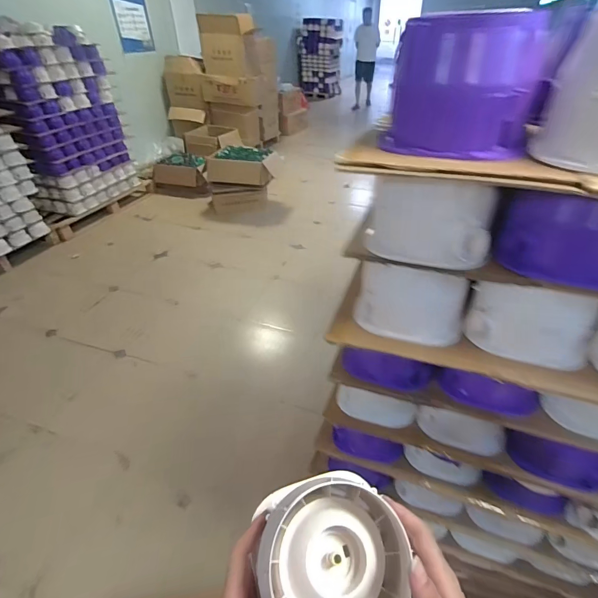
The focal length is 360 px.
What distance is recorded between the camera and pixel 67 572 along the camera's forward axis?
1.363 meters

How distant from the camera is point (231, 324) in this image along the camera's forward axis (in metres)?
2.536

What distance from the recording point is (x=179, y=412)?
92.15 inches

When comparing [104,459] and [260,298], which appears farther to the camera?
[260,298]

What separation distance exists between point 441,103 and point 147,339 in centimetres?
235.4

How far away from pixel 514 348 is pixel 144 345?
2.305 m

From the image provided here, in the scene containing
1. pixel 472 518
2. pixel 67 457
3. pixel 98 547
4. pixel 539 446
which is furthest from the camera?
pixel 67 457

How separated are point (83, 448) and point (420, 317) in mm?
2165

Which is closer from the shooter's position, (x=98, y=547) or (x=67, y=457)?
(x=98, y=547)

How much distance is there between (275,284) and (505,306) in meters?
2.339

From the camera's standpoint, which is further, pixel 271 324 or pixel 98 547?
pixel 271 324

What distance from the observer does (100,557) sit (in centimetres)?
139.5

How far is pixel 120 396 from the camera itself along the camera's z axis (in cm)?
218.5

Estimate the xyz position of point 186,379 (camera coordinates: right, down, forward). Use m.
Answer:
(-0.738, 0.544, 2.398)

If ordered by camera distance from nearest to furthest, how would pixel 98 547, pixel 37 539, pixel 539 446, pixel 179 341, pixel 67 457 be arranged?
pixel 539 446 → pixel 98 547 → pixel 37 539 → pixel 67 457 → pixel 179 341

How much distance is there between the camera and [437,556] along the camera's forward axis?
0.293 metres

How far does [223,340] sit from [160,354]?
0.398 metres

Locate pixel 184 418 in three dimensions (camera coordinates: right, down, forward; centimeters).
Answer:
(-73.3, 78.5, 234.4)

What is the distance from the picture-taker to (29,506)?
67.74 inches

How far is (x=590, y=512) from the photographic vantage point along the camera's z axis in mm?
526

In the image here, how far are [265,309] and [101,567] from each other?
1619 millimetres

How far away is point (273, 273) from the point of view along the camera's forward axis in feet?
9.242

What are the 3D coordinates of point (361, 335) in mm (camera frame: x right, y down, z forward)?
(80, 49, 448)
